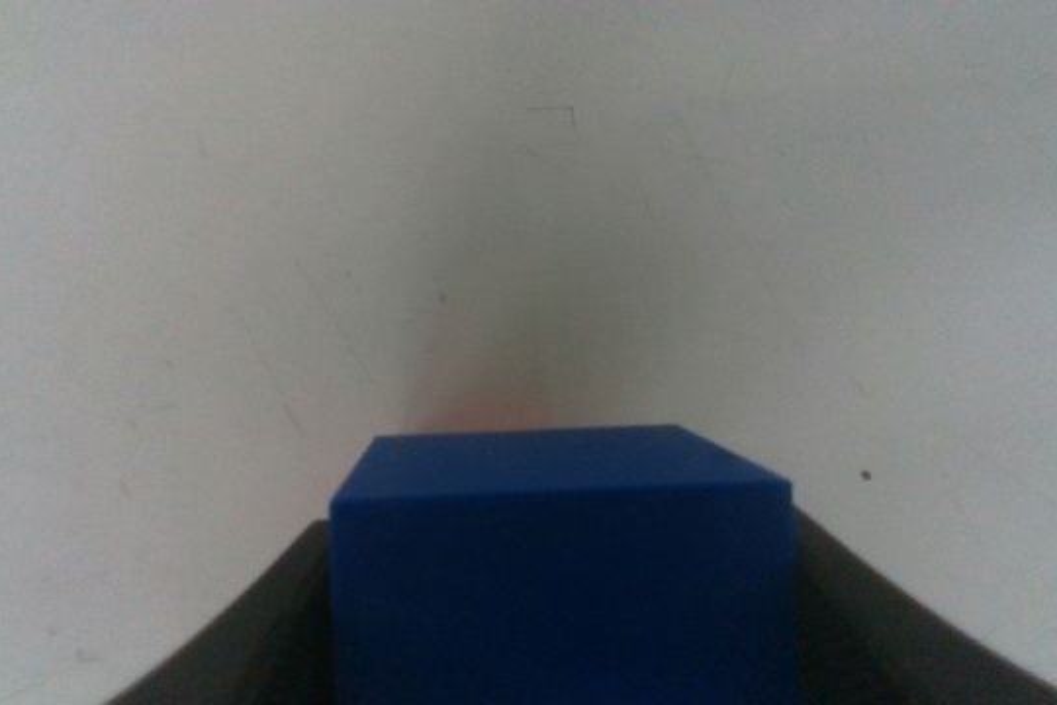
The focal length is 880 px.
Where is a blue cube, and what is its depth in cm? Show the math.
Pixel: (562, 559)
Endpoints: (331, 564), (791, 564)
Apparent size = 791 - 331 = 460 px
Physical size ≈ 5.3 cm
Depth = focal length * physical size / apparent size = 880 * 5.3 / 460 = 10.1 cm
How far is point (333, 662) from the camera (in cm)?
10.0
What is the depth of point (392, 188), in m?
0.263
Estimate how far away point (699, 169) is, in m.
0.272
